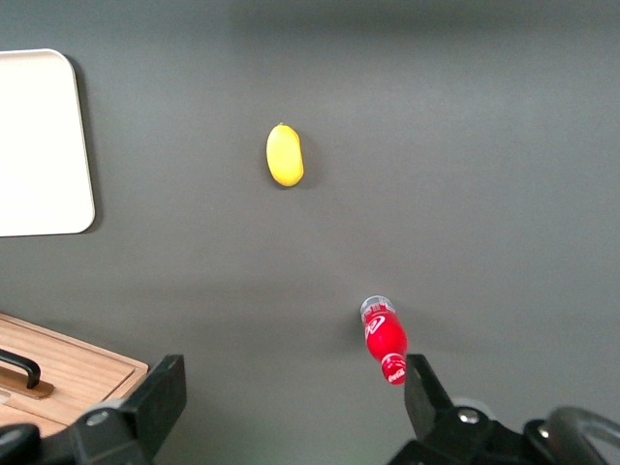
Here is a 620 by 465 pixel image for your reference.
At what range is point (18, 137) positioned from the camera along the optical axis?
0.551 m

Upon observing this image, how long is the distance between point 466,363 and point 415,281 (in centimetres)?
16.5

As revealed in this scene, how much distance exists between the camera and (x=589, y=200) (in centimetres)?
54.9

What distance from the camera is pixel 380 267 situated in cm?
57.4

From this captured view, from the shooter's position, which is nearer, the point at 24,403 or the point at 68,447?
the point at 68,447

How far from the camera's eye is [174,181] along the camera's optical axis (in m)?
0.557

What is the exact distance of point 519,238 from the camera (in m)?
0.560

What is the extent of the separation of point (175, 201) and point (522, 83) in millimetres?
531

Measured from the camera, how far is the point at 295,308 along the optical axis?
588 mm

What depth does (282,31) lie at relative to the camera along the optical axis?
20.48 inches

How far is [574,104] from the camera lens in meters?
0.527

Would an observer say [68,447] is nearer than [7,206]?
Yes

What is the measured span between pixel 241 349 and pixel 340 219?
0.865ft

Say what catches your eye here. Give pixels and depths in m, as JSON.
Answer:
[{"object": "wooden two-drawer cabinet", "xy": [57, 373], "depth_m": 0.524}, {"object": "yellow lemon", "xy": [285, 156], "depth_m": 0.517}]

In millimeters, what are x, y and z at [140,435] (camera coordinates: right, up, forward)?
(-50, -59, 107)

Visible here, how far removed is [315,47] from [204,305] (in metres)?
0.419

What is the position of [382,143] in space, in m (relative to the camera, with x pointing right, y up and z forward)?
(0.098, 0.130, 0.541)

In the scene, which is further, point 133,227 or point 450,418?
point 133,227
